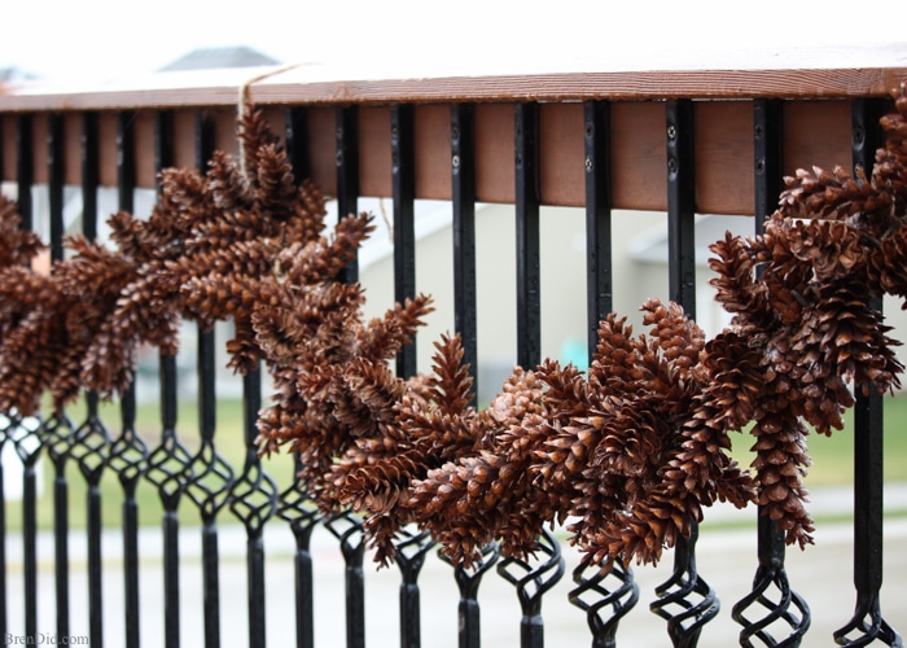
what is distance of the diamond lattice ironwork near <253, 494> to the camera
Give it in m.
2.38 metres
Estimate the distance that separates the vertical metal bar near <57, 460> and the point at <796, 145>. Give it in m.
1.36 metres
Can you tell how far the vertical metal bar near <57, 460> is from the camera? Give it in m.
2.73 metres
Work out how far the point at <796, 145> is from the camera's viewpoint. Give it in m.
1.87 metres
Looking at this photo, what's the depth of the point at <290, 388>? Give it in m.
2.14 metres
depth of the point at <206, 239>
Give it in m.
2.29 metres
